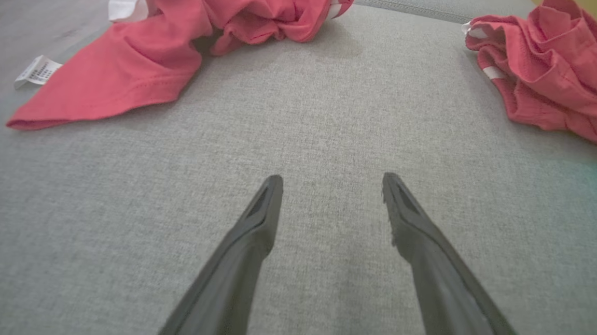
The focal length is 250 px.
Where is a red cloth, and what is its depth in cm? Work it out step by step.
Pixel: (552, 51)
Edges: (555, 129), (595, 20)
Span in pixels = √((595 - 555)² + (129 - 20)²) = 116 px
Actual span ≈ 8.1 cm
Depth = focal length × actual span / span in pixels = 250 × 8.1 / 116 = 17.5 cm
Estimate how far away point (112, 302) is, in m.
0.108
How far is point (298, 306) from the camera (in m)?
0.115
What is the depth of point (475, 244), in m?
0.138
